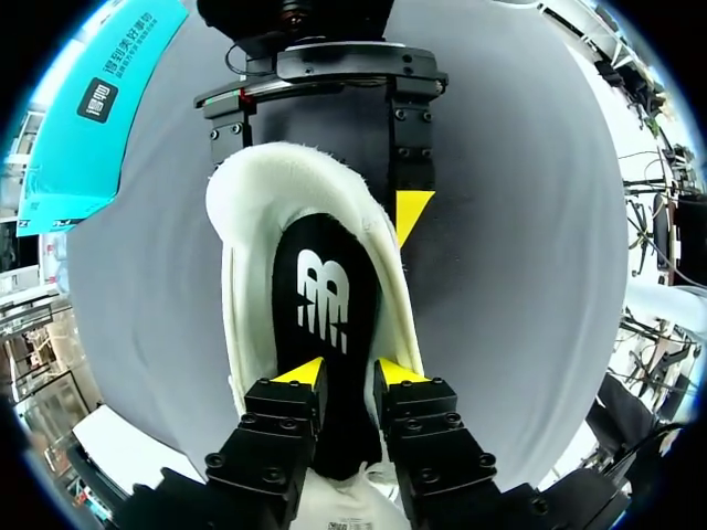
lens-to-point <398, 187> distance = 10.7cm
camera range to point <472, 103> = 14.2cm
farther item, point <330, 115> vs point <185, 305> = Point <185, 305>
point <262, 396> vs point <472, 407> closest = Point <262, 396>
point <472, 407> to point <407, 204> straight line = 19.6cm
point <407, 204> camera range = 11.2cm
